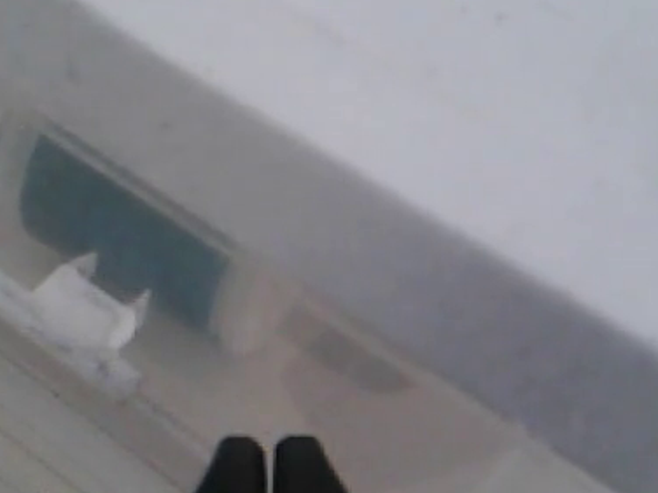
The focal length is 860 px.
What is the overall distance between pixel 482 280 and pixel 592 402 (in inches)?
0.56

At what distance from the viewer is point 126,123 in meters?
0.092

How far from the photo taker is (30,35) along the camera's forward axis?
0.094 m

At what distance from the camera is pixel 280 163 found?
0.272ft

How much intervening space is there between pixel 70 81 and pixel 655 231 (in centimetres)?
6.1

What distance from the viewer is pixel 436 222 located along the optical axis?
77mm

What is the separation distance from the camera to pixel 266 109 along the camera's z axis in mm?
82

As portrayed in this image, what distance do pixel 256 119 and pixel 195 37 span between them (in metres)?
0.012

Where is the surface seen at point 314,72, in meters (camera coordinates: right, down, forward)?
(-0.002, -0.017, 0.087)

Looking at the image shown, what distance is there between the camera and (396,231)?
7.9cm

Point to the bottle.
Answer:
[121, 242]

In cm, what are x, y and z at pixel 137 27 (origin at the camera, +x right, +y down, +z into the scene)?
(-1.9, -2.2, 8.7)

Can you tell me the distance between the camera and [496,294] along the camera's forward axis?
77mm

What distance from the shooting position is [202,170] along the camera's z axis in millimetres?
89
